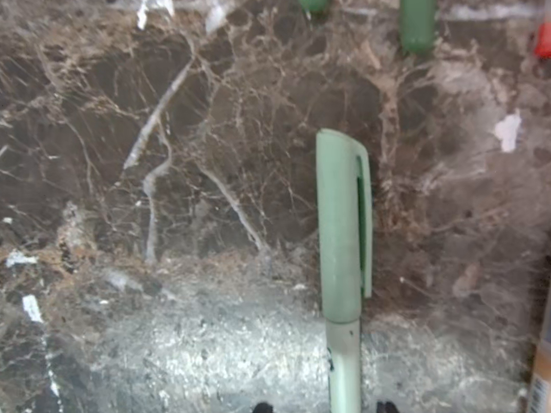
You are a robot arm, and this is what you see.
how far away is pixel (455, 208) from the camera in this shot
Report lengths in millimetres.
111

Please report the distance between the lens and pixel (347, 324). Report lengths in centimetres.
11.5

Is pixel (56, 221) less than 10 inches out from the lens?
Yes.

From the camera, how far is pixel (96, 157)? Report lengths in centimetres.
14.0

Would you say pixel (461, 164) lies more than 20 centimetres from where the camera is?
No.

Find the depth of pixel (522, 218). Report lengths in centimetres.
10.7

